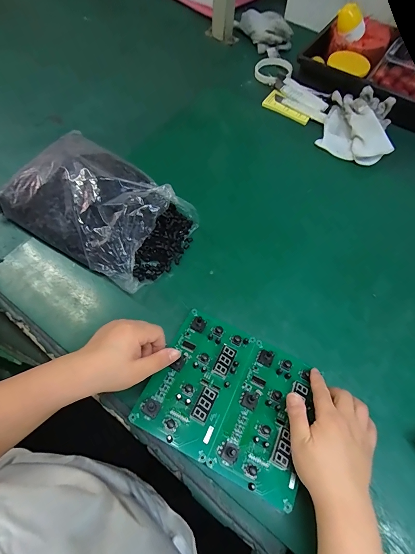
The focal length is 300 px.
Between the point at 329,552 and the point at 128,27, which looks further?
the point at 128,27

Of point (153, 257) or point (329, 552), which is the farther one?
point (153, 257)

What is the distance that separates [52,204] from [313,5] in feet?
2.973

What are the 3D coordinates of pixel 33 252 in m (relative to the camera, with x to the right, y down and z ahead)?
(-0.281, -0.039, 0.482)

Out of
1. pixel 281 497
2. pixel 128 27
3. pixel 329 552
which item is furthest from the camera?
pixel 128 27

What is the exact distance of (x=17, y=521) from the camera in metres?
0.193

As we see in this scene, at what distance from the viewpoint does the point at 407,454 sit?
0.371 metres

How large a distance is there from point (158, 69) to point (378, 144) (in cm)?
65.2

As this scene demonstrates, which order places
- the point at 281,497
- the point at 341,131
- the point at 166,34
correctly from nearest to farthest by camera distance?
the point at 281,497
the point at 341,131
the point at 166,34

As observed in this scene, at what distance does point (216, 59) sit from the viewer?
832 mm

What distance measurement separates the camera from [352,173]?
61.1 cm

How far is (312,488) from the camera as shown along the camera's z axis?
295mm

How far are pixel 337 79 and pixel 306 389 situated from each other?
68.9cm

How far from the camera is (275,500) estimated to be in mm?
319

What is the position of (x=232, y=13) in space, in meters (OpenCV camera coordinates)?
(0.063, -0.666, 0.756)

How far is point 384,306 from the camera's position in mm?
450

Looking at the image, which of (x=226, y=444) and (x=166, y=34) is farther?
(x=166, y=34)

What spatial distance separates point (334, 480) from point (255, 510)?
0.360ft

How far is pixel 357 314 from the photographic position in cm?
44.5

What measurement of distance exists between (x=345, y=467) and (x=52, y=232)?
0.484m

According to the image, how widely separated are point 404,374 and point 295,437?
195 mm

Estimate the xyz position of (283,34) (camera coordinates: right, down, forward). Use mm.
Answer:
(192, -616, 760)

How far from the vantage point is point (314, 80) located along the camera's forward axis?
69.6 cm
